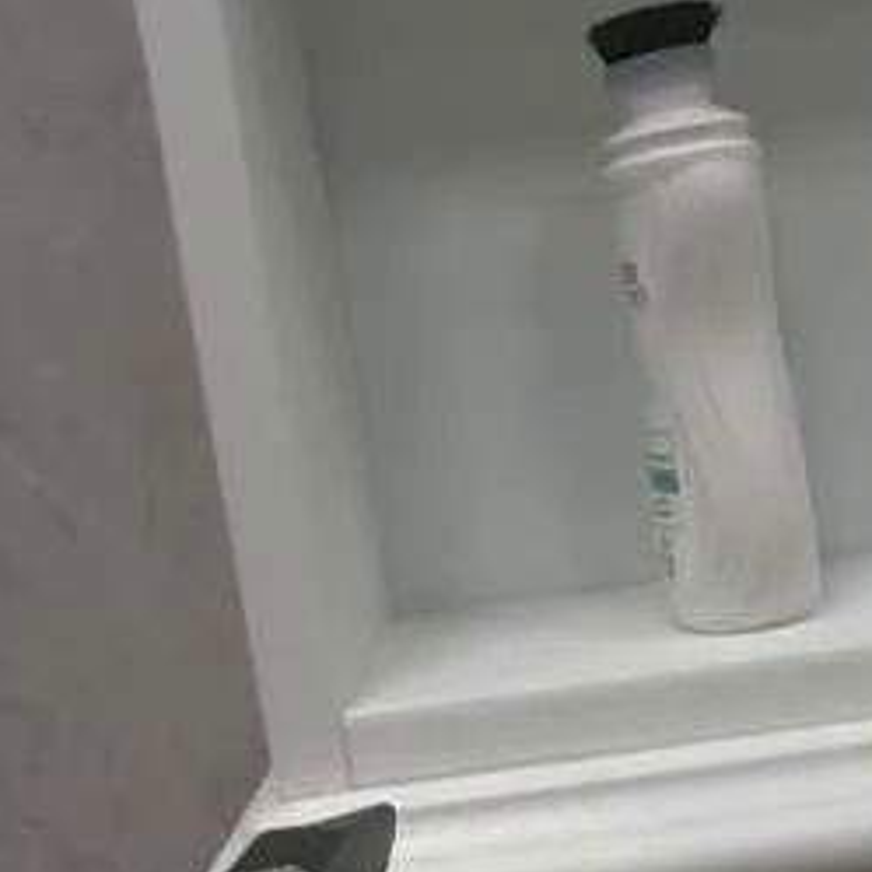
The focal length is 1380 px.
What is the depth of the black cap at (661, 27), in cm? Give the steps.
True size ≈ 3.0 cm
Opposite edges: (594, 43), (720, 14)
Apparent size = √((720 − 594)² + (43 − 14)²) = 129 px
Distance from the camera = focal length × true size ÷ apparent size = 1380 × 3.0 ÷ 129 = 32.1 cm
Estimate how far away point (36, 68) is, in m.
0.380
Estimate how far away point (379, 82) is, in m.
0.378
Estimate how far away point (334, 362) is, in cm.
35.8
